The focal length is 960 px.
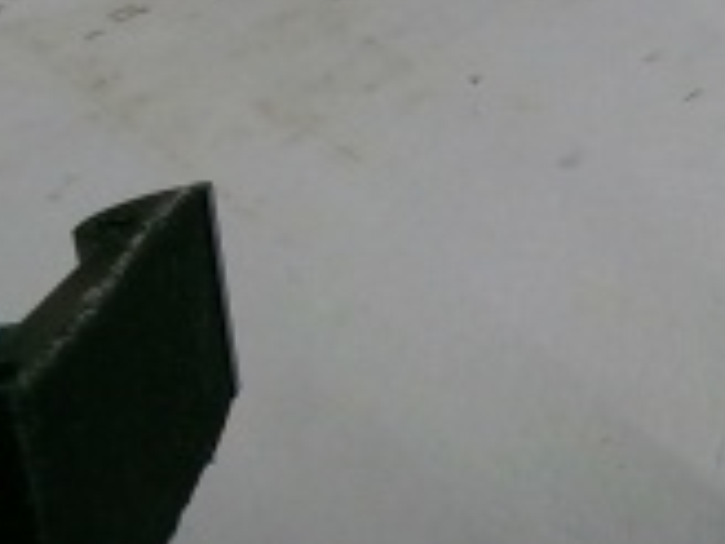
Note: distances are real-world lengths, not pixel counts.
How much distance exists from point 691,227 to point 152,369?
0.340ft

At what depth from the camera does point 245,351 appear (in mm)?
155

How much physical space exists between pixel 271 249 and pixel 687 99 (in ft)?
0.285

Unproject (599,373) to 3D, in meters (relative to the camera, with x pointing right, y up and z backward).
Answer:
(0.036, -0.016, -0.143)

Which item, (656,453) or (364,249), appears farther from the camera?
(364,249)

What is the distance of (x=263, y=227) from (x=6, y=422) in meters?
0.104

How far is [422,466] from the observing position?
0.446ft

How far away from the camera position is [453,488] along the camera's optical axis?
0.133 m

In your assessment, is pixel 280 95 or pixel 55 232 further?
pixel 280 95

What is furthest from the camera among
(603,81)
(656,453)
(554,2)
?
(554,2)

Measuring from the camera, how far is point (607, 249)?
160mm

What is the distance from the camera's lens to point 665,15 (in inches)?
8.13

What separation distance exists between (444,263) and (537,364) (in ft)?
0.088

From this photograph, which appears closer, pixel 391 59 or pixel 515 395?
pixel 515 395

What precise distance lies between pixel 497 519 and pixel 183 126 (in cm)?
10.6

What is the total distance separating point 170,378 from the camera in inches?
3.79

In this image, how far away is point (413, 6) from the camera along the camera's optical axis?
0.718 feet

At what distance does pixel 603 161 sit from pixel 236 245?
68mm

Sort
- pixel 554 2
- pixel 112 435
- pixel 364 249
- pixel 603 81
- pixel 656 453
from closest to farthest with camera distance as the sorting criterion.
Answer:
1. pixel 112 435
2. pixel 656 453
3. pixel 364 249
4. pixel 603 81
5. pixel 554 2

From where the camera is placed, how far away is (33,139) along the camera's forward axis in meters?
0.200

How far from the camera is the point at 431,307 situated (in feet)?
0.512

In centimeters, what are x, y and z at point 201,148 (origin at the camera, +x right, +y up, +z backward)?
(-3.0, 2.4, -19.2)

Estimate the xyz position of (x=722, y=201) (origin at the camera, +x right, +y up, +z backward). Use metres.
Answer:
(0.065, 0.013, -0.165)
